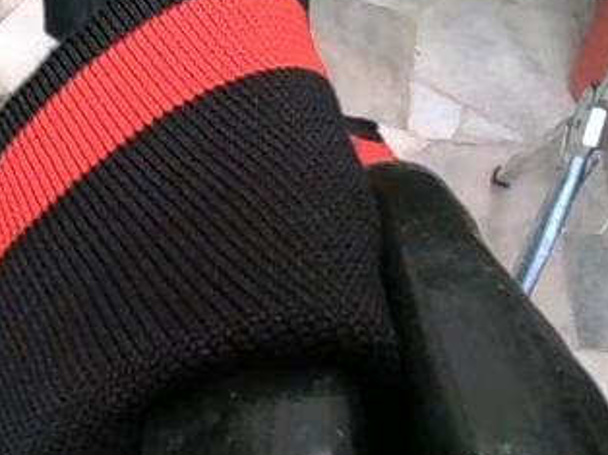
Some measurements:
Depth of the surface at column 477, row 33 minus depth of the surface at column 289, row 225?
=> 121.8 centimetres
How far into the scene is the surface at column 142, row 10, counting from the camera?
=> 7.4 centimetres
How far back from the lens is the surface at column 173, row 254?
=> 6.4 centimetres
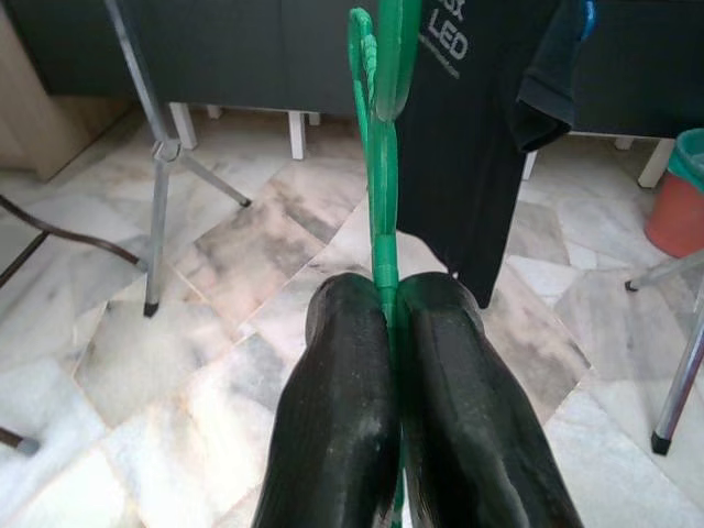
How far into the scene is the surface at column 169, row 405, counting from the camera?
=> 88.6 centimetres
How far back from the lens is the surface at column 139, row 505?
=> 75.8 centimetres
